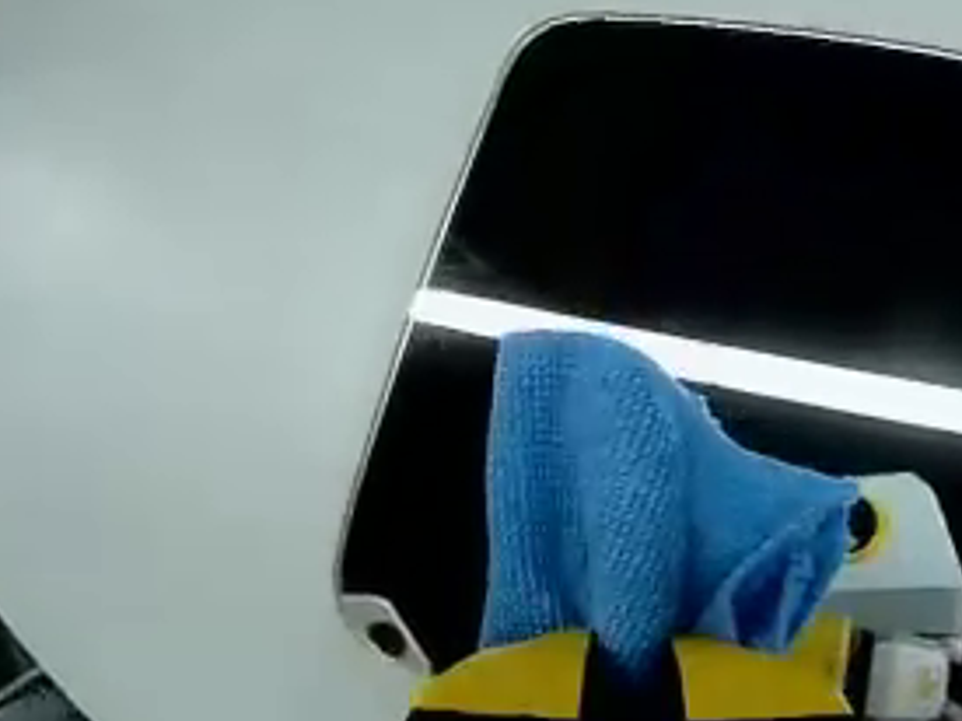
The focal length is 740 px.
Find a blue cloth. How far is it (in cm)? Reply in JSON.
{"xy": [638, 526], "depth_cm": 10.7}
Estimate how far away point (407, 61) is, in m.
0.202
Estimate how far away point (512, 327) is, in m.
0.158
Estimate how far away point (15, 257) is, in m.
0.263
